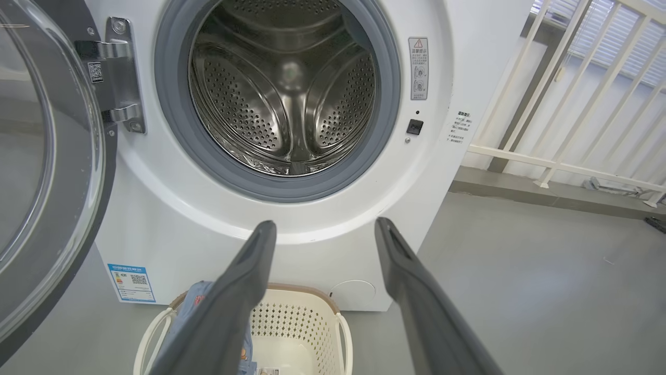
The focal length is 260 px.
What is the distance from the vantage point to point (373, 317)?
60.9 cm

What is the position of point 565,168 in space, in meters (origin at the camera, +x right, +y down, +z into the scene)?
(1.334, -0.070, 1.404)

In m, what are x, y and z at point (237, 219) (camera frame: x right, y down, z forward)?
(-0.159, 0.067, 0.442)

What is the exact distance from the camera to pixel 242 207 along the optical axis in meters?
0.433

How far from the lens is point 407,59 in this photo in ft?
1.138

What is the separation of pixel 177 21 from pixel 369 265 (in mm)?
492

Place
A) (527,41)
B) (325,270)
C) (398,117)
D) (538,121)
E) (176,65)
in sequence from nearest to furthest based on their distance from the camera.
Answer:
(176,65) → (398,117) → (325,270) → (527,41) → (538,121)

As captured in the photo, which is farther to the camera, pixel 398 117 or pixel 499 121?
pixel 499 121

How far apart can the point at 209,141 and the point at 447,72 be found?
35.8cm

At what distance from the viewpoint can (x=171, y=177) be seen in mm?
391

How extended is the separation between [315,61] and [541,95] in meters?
1.271

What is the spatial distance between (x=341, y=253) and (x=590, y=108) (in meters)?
1.545

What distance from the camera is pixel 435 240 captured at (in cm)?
93.3

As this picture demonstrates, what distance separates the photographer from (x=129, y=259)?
44.0cm

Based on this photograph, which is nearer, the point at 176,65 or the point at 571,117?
the point at 176,65

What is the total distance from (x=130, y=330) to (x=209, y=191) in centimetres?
33.3

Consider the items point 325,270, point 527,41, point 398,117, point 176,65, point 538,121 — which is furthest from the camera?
point 538,121

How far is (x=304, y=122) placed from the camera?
2.272ft

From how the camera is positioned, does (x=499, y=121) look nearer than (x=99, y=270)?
No

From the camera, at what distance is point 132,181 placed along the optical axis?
1.221ft

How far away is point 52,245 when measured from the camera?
0.828 ft

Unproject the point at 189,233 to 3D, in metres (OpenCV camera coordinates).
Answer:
(-0.232, 0.087, 0.424)

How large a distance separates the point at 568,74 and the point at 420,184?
1.349m
